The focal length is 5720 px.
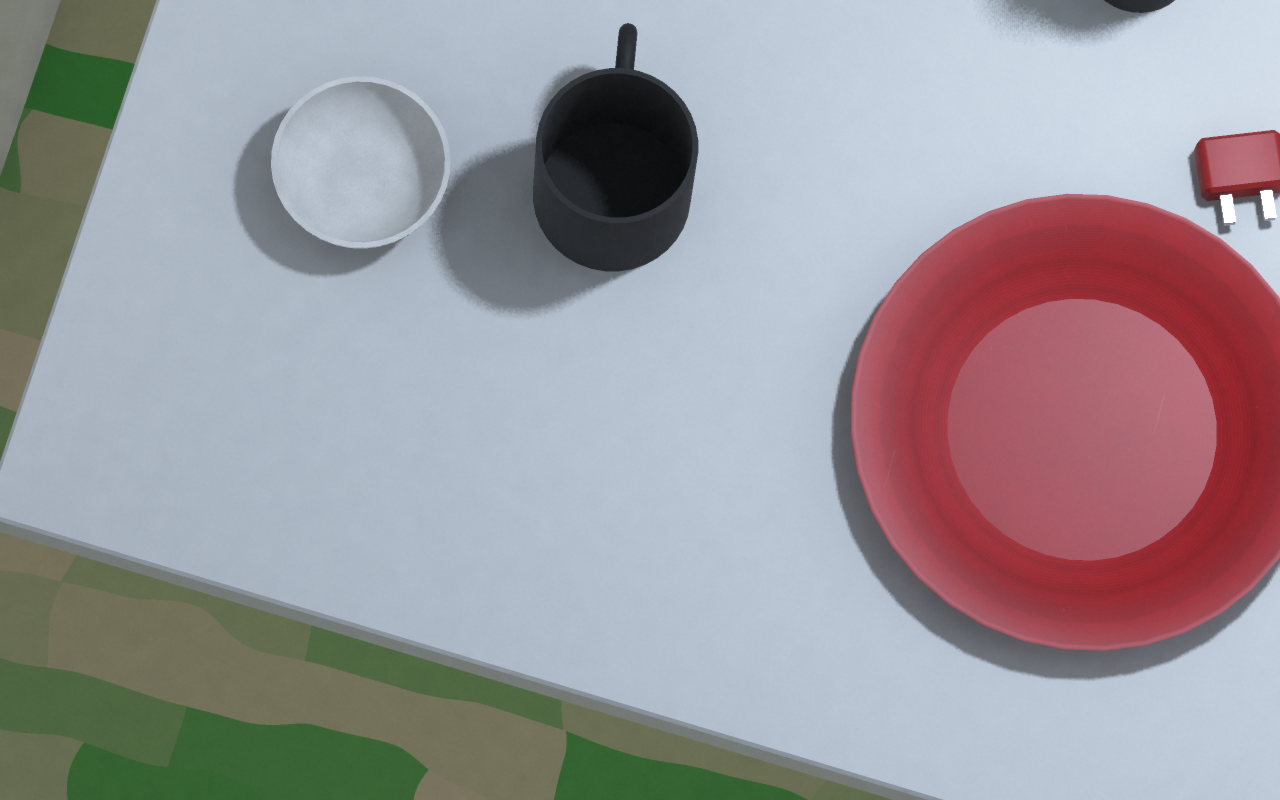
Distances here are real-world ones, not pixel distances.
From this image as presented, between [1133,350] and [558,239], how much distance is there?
313 mm

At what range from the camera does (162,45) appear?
3083 millimetres

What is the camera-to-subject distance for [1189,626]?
299.7 centimetres

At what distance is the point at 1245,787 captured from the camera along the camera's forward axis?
3.000 m

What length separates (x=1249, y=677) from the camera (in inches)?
118.70

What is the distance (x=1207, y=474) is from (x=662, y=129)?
0.344m

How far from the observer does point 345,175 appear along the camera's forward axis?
3063mm

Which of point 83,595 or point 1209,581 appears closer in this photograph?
point 1209,581

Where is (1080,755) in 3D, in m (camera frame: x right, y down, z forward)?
(0.231, 0.187, 3.001)

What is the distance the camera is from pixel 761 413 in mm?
3042

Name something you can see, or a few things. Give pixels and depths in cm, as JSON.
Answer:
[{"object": "plate", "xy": [1076, 421], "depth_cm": 304.3}, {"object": "mug", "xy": [614, 165], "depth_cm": 307.0}]

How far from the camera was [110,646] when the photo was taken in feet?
12.499

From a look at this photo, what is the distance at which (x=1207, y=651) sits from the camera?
3.018m

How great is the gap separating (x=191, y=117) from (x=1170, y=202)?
1.736ft

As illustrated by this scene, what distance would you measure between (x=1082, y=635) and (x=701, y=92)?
36.3 cm

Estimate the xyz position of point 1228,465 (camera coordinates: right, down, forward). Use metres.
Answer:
(0.313, 0.035, 3.037)

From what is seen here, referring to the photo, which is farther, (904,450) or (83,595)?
(83,595)
